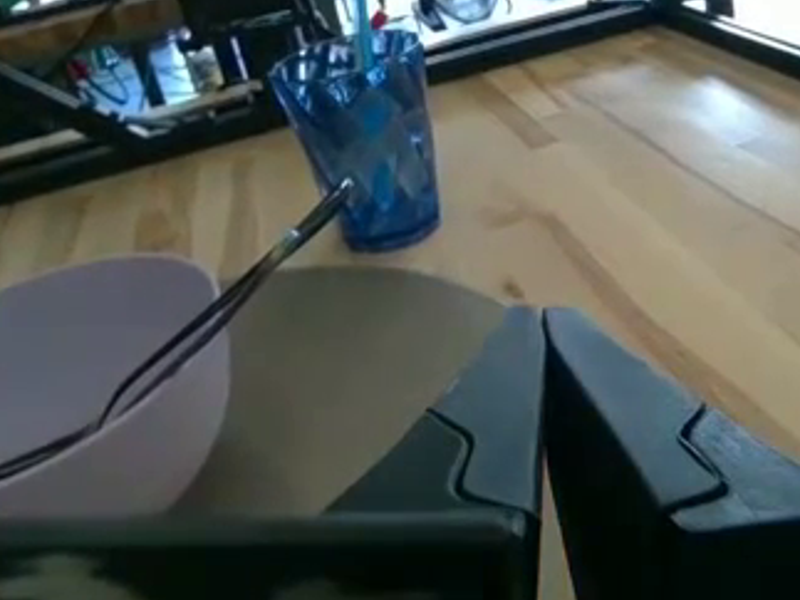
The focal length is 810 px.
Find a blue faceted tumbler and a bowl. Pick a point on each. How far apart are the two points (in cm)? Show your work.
Blue faceted tumbler: pixel (352, 105), depth: about 43.4 cm
Bowl: pixel (1, 378), depth: about 34.7 cm
Difference across the image: about 19.0 cm
Depth difference = 43.4 - 34.7 = 8.7 cm
Total distance = sqrt(difference across the image^2 + depth difference^2) = sqrt(19.0^2 + 8.7^2) = 20.9 cm
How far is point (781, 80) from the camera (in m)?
0.594
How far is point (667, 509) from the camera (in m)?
0.061
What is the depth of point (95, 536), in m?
0.035
